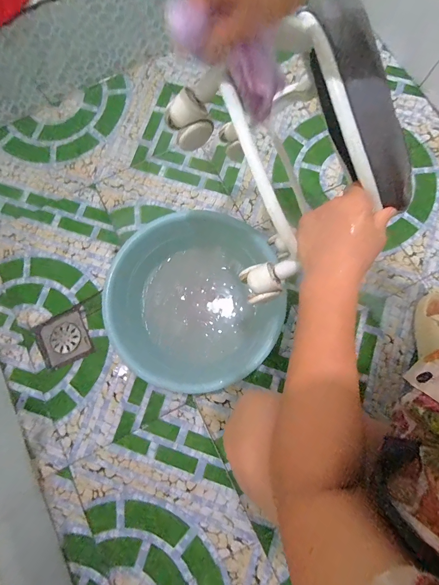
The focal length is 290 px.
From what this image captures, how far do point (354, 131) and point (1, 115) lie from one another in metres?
0.919

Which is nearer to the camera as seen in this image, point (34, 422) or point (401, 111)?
point (34, 422)

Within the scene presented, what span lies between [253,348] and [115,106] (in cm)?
81.5

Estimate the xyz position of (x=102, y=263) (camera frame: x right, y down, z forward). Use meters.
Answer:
(-0.285, -0.072, 0.710)

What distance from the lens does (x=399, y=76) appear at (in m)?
0.800

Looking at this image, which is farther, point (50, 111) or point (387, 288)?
point (50, 111)

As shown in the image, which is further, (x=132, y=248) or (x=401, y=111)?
(x=401, y=111)

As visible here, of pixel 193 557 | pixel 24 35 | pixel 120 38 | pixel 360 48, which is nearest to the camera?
pixel 360 48

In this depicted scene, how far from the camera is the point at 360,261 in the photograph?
28.0 cm

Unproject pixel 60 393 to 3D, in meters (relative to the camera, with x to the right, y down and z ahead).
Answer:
(-0.353, 0.226, 0.647)

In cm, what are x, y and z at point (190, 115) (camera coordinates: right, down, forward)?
(-3.3, -19.9, 32.7)

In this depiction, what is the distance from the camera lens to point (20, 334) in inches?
26.83

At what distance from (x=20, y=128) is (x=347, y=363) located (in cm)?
100.4

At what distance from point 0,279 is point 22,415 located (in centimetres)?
32.6

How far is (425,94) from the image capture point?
0.779 m

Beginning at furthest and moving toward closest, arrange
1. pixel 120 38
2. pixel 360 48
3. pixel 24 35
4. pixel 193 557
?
pixel 120 38
pixel 24 35
pixel 193 557
pixel 360 48

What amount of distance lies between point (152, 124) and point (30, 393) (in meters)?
0.731

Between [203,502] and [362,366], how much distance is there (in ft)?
1.446

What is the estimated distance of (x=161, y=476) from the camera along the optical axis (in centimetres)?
60.2

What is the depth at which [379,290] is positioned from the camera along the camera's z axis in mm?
671

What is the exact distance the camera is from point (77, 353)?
67.3 cm

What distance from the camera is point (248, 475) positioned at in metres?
0.295

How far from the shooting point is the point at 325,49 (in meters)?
0.264
